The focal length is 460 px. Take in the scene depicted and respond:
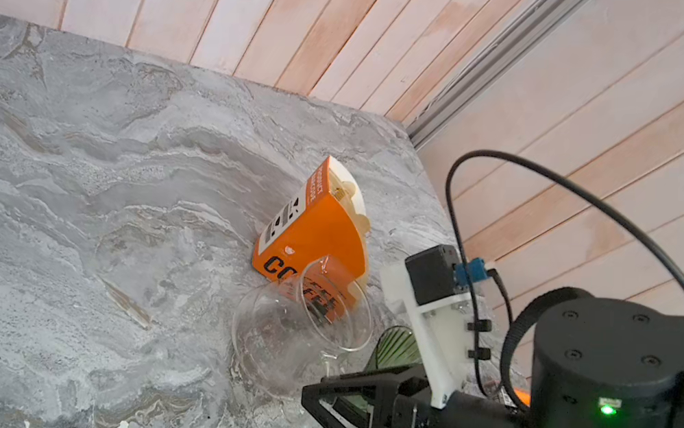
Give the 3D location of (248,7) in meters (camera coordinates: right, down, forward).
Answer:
(-0.111, -0.213, 0.554)

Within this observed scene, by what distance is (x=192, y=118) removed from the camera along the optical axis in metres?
0.519

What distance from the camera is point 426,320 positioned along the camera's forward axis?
0.298m

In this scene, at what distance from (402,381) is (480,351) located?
51 mm

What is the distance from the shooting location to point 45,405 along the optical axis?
26.9 centimetres

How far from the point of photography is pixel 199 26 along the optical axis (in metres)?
0.539

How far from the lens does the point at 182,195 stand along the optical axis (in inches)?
17.74

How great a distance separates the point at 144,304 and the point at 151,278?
0.99 inches

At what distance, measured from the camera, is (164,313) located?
1.202ft

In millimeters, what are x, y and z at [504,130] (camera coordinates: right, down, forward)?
(260, -119, 849)

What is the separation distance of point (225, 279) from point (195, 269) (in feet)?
0.103

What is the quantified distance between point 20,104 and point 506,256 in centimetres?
73.2

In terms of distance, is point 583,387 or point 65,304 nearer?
point 583,387

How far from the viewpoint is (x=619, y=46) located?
0.758m

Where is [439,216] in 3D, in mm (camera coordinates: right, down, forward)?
(156, 11, 815)

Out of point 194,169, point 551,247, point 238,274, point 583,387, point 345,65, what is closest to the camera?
point 583,387

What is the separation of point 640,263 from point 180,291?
0.651 m

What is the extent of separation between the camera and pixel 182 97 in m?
0.528

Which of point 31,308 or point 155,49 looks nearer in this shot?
point 31,308

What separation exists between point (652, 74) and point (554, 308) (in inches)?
24.15

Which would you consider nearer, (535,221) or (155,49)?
(155,49)

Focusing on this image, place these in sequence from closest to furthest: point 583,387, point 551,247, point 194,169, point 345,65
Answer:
point 583,387 → point 194,169 → point 345,65 → point 551,247

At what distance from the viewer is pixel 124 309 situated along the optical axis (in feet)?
1.127
